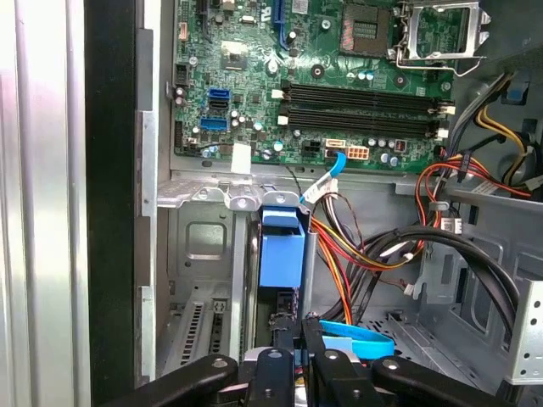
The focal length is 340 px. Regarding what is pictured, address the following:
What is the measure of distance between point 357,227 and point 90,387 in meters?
0.26

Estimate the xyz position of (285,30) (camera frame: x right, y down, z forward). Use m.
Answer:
(0.012, -0.155, 0.292)

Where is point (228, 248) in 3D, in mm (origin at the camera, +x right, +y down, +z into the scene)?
(-42, 41, 332)

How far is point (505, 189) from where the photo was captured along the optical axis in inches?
11.67

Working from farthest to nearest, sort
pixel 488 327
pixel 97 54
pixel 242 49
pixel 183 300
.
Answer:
pixel 183 300 > pixel 242 49 > pixel 488 327 > pixel 97 54

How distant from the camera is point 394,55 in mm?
302

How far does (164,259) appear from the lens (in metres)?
0.30

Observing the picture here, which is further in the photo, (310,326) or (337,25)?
(337,25)

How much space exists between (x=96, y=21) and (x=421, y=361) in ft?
1.04

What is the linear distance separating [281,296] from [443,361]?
194 millimetres

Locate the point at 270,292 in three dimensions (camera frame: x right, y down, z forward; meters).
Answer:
(-0.001, 0.045, 0.177)

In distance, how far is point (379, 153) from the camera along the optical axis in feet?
1.03

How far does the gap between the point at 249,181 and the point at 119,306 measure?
18.7 centimetres

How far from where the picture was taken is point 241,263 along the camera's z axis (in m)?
0.17

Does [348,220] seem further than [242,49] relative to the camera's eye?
Yes

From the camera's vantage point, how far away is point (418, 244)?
0.30 metres

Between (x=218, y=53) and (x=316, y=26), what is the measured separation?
0.294 feet

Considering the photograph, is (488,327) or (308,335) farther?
(488,327)

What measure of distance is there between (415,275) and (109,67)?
1.096 feet

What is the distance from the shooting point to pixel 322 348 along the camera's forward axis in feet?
0.40

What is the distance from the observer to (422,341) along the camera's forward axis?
1.029 feet

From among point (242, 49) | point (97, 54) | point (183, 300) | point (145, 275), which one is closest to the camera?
point (97, 54)

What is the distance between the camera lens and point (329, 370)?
0.340 ft
